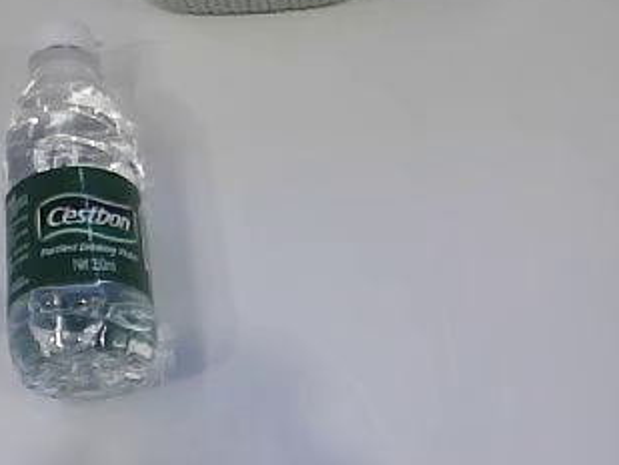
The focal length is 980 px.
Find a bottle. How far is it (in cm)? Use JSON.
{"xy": [83, 319], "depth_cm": 37.7}
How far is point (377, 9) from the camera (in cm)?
47.7
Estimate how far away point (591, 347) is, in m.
0.392
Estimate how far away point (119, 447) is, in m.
0.410
